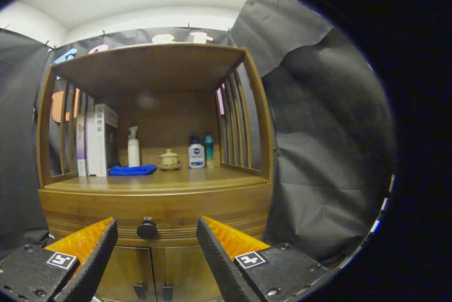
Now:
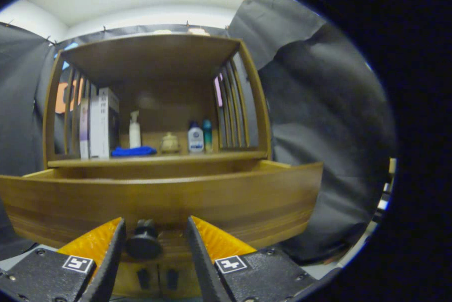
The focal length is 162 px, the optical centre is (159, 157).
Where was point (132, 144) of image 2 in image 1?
[131, 162]
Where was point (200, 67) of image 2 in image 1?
[202, 78]
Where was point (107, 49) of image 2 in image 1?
[104, 61]
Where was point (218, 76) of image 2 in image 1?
[221, 87]
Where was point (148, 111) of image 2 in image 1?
[147, 125]
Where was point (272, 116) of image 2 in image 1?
[277, 125]
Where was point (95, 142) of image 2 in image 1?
[92, 161]
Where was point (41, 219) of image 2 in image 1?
hidden
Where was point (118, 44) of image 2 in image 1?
[114, 56]
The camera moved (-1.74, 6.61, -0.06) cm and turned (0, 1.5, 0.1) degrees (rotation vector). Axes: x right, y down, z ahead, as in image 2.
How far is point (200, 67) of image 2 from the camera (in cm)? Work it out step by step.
Match in image 1: (202, 78)
Lens distortion: too large to triangulate
Depth ≈ 49.8 cm
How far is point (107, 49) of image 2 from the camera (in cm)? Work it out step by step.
Match in image 1: (104, 61)
Lens distortion: too large to triangulate
Depth ≈ 36.1 cm
